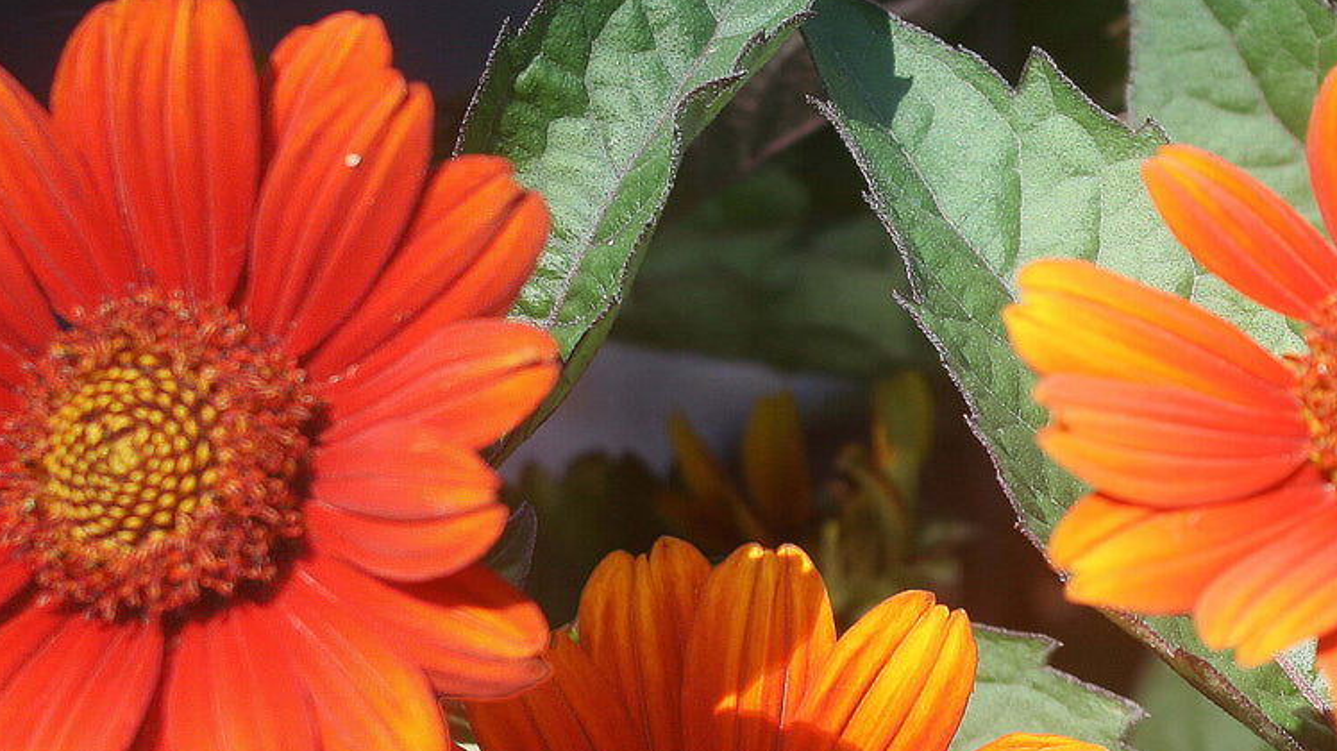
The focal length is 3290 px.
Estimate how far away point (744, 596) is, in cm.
24.5
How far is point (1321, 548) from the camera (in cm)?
21.8
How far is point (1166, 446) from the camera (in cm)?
21.8
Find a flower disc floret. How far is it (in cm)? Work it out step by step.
Position in the image: (158, 458)
Edges: (59, 599), (247, 326)
Span in pixels = sqrt((247 - 59)^2 + (599 - 326)^2) = 331 px
True span ≈ 2.3 cm
Depth = focal length * true span / span in pixels = 3290 * 2.3 / 331 = 22.9 cm
